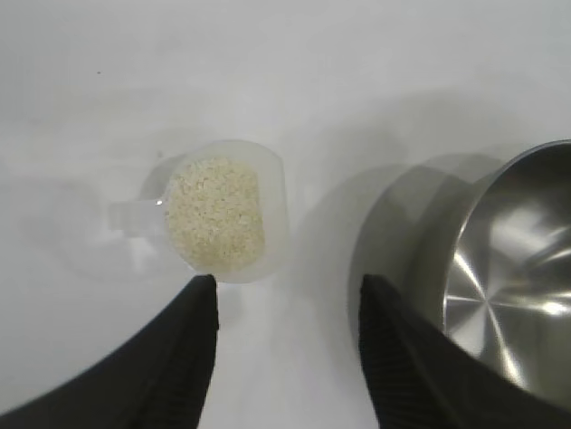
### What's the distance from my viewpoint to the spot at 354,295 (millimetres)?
That's 323 mm.

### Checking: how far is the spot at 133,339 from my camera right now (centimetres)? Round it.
Roughly 9 cm from the viewpoint.

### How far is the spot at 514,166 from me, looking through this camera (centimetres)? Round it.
It's roughly 28 cm from the lens.

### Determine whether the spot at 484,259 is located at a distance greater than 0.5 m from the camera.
no

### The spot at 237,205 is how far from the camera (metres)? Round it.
About 0.25 m.

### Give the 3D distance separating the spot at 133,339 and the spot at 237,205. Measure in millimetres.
They're about 163 mm apart.

